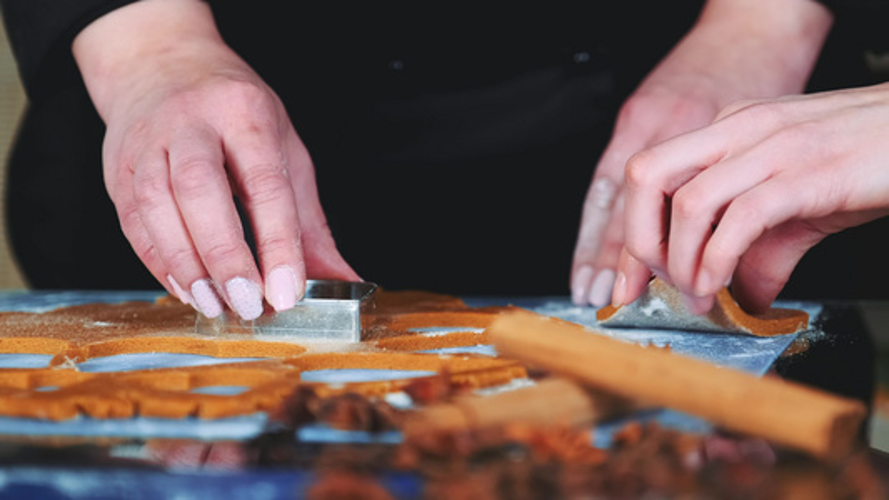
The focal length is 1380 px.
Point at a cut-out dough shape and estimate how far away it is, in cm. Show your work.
Pixel: (716, 320)
Opposite edges: (601, 309), (808, 322)
Size in the image = √((808 - 601)² + (322 - 309)²) = 207 px
True size ≈ 7.3 cm
Distance from the camera = focal length · true size / size in the image = 1380 · 7.3 / 207 = 48.7 cm
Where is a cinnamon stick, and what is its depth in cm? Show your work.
Pixel: (684, 385)
Opposite edges: (487, 329), (854, 432)
Size in the image = √((854 - 487)² + (432 - 329)²) = 381 px
True size ≈ 9.4 cm
Distance from the camera = focal length · true size / size in the image = 1380 · 9.4 / 381 = 34.0 cm
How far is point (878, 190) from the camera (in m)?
0.43
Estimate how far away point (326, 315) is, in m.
0.47
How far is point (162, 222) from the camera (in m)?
0.48
